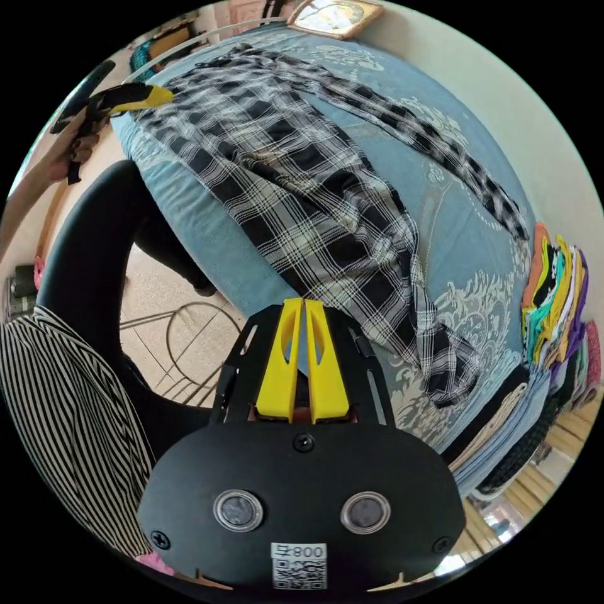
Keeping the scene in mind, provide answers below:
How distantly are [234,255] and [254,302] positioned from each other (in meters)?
0.067

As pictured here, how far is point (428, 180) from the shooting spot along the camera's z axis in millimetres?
221

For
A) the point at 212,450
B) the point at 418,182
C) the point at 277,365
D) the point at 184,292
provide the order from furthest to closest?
the point at 184,292 > the point at 418,182 > the point at 277,365 > the point at 212,450

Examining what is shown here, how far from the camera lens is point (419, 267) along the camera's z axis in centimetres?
22.7

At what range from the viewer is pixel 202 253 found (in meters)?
0.213

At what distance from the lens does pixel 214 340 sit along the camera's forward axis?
2.704ft

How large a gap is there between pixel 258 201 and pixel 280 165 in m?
0.068

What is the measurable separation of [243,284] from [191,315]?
2.562ft

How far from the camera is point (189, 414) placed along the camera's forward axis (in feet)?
0.738

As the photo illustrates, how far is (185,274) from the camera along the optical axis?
53.7 centimetres

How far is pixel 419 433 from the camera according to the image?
0.261m

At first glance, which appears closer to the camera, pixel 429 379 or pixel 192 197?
pixel 192 197

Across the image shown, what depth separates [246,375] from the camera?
0.228 ft

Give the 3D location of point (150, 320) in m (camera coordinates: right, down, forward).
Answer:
(-0.888, 0.083, 0.770)

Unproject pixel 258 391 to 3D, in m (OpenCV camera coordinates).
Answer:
(-0.018, 0.034, 0.064)

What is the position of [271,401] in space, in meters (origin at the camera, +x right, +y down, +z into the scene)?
(-0.013, 0.036, 0.061)

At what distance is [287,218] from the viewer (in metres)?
0.199

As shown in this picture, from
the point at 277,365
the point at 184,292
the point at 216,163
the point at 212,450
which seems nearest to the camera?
the point at 212,450

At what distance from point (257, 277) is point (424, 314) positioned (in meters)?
0.244

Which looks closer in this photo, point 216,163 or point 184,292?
point 216,163

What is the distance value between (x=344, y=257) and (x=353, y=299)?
55 mm

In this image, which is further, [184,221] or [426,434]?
[426,434]

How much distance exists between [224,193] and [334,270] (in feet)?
0.582
